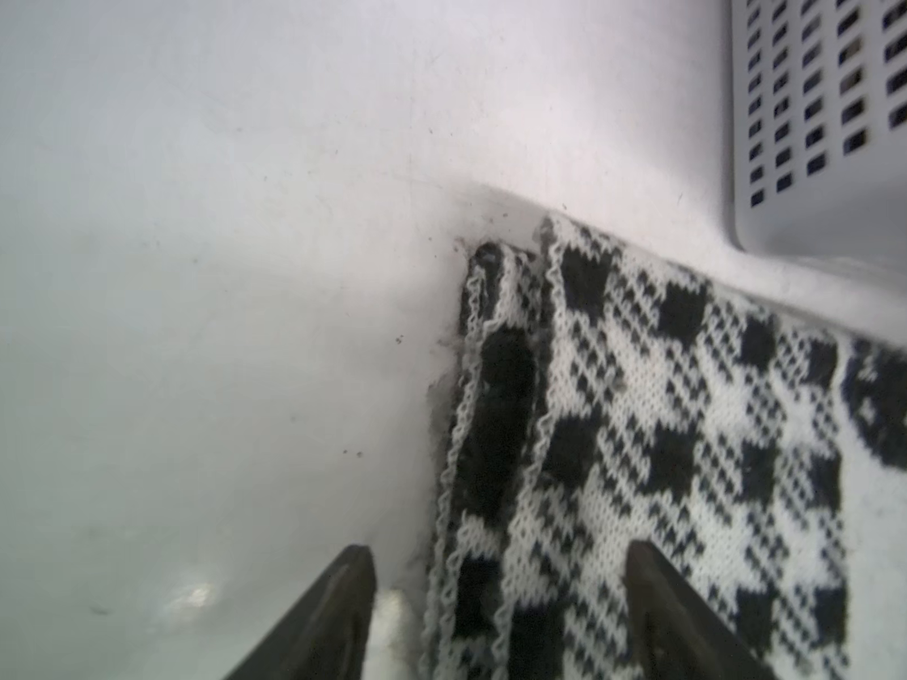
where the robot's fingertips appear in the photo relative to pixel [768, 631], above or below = above
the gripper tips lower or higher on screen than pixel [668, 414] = lower
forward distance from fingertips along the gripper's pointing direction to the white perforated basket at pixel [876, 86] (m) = 0.08
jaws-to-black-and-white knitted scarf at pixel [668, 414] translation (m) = right by 0.06, then up by 0.01, then forward by 0.04
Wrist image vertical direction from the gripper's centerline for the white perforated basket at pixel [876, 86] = up
